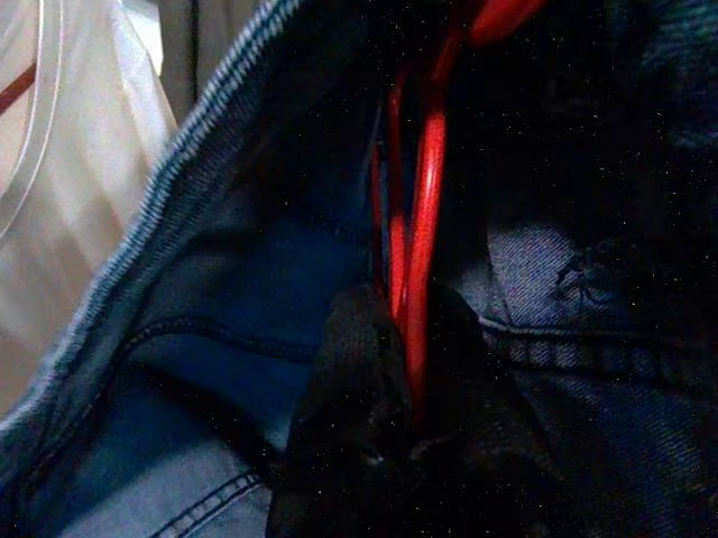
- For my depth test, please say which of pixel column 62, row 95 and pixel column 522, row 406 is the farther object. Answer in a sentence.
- Of pixel column 62, row 95 and pixel column 522, row 406, the more distant from the viewpoint is pixel column 62, row 95.
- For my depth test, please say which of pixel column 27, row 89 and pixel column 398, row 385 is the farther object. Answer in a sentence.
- Of pixel column 27, row 89 and pixel column 398, row 385, the more distant from the viewpoint is pixel column 27, row 89.
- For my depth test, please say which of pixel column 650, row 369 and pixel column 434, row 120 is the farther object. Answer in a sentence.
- Of pixel column 650, row 369 and pixel column 434, row 120, the more distant from the viewpoint is pixel column 650, row 369.
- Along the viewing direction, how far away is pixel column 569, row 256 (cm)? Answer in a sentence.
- From where the picture was taken, pixel column 569, row 256 is about 10.0 cm away.
